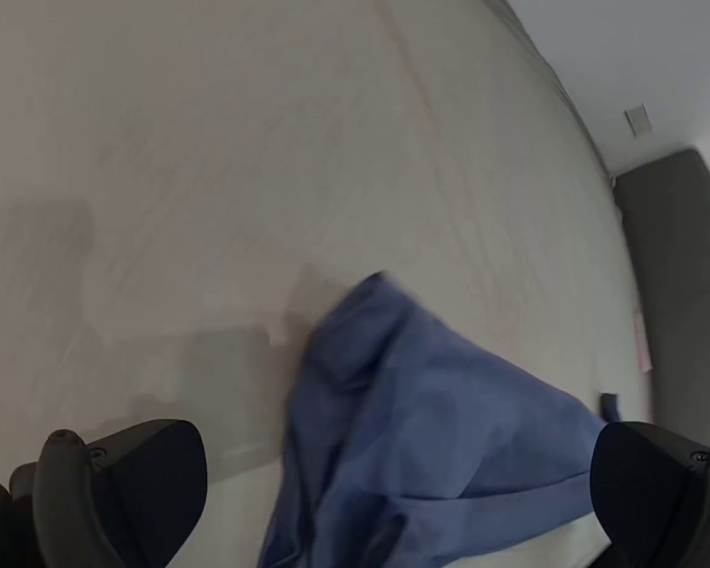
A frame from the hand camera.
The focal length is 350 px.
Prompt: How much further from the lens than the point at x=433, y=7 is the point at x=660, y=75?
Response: 49.1 centimeters

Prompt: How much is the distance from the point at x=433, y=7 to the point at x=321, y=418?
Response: 51.6 centimeters

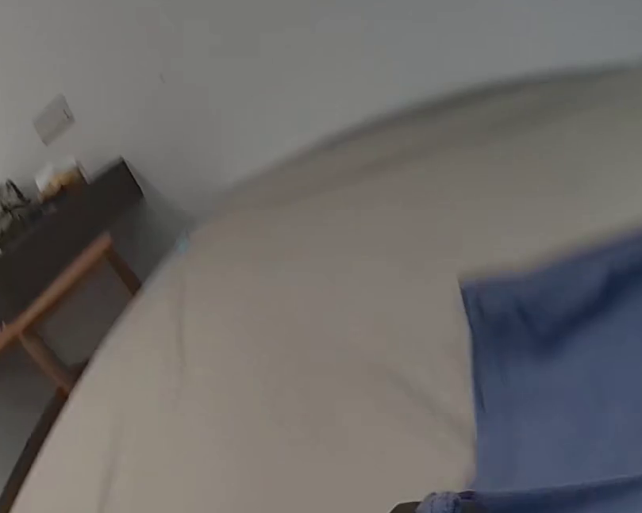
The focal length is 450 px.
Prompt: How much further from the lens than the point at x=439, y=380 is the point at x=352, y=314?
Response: 14.3 centimeters

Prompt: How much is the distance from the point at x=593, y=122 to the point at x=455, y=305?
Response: 51.8 centimeters

